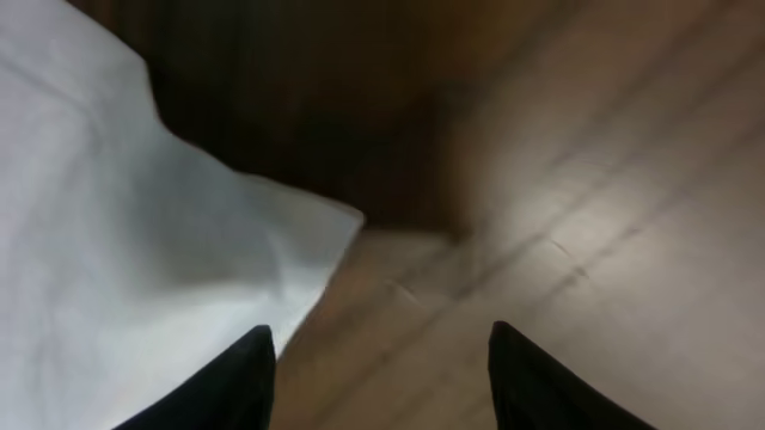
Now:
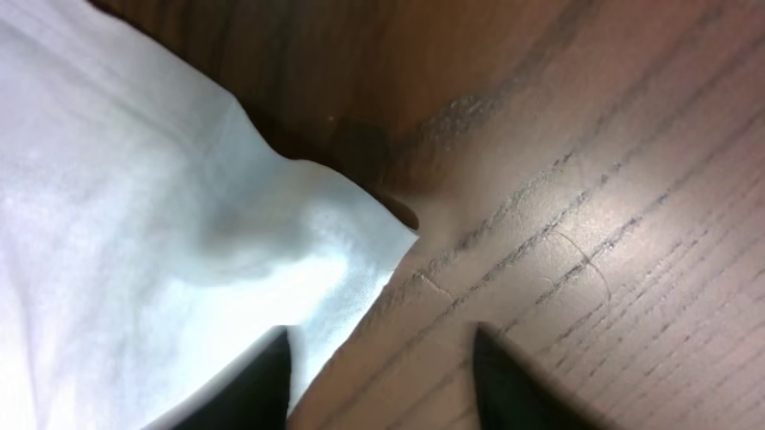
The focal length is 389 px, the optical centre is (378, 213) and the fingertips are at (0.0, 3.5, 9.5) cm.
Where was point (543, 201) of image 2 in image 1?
[535, 207]
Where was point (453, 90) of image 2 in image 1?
[436, 77]
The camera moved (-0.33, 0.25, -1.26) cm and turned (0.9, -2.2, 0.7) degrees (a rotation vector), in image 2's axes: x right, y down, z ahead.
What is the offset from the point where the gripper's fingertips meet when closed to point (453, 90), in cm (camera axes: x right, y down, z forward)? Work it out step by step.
Same point in image 1: (436, 77)
Lens distortion: small
With the camera's turn undone = (436, 77) rotated by (-0.9, 2.2, -0.7) degrees = (449, 82)
Disparity in y = 82 - 90 = -8 px, too small to triangulate
Depth ≈ 9.7 cm
Right of the camera = (x - centre x) * depth / focal length = (453 - 378) * 9.7 / 389 = 1.9 cm
Down from the camera = (y - centre y) * depth / focal length = (90 - 213) * 9.7 / 389 = -3.1 cm
From the fingertips = (right, down, depth) - fingertips = (1.9, -3.1, 9.7) - (0.0, 3.5, 9.5) = (1.9, -6.6, 0.2) cm
Is that point where the fingertips would close? no
